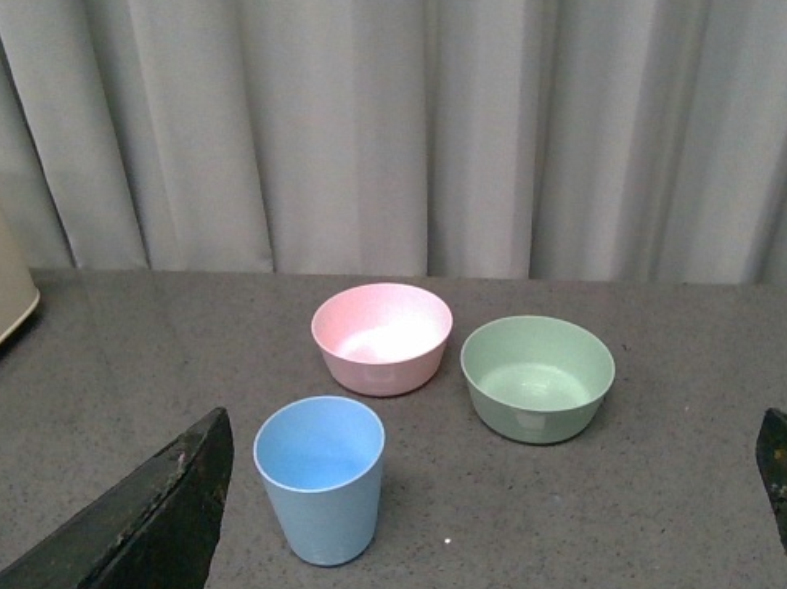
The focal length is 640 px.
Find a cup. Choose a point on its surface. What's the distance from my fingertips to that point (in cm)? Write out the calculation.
Where the fingertips would meet: at (479, 425), depth ~ 10.0 cm
Cup: at (320, 446), depth ~ 41.6 cm
Ahead = object depth - fingertip depth = 41.6 - 10.0 = 31.6 cm
Right of the fingertips ~ -7.9 cm
Down from the fingertips ~ 8.5 cm
Straight-line distance = sqrt(ahead**2 + right**2 + down**2) = sqrt(31.6**2 + (-7.9)**2 + 8.5**2) = 33.7 cm
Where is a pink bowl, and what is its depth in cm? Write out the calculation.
Location: (381, 334)
Opposite edges: (315, 339), (445, 339)
Size in pixels = 445 - 315 = 130 px
True size ~ 11.2 cm
Distance from the camera = focal length * true size / size in pixels = 640 * 11.2 / 130 = 55.1 cm
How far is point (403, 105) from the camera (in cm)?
61.1
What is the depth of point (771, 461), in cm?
9.5
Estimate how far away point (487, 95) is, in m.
0.607
